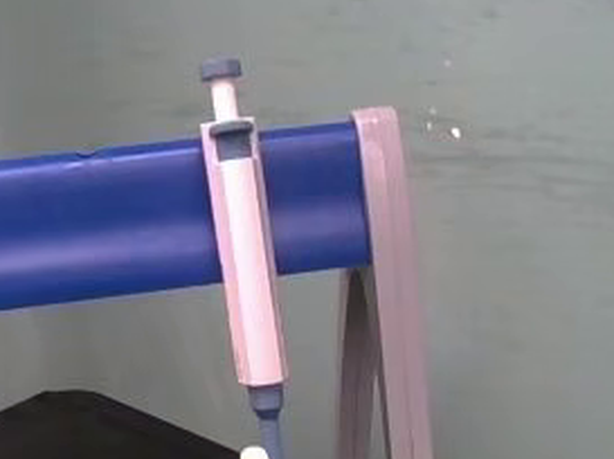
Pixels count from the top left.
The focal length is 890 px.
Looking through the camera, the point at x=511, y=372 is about 82.3cm away.
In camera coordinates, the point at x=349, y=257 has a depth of 43.7cm.
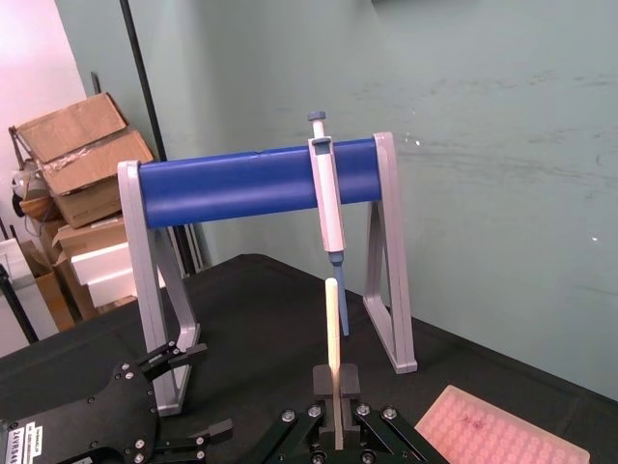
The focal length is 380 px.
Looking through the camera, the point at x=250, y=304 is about 63.9cm away.
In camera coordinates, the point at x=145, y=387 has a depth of 30.8cm.
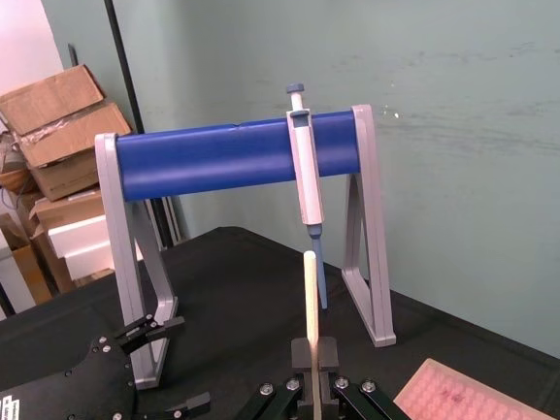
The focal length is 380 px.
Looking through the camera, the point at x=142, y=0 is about 133.5cm away.
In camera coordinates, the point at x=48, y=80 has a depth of 148.8cm.
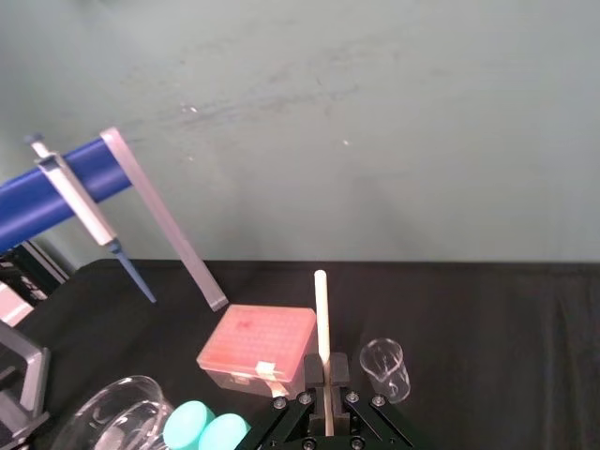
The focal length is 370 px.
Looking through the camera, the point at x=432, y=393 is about 34.4cm away.
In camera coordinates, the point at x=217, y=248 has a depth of 110.5cm.
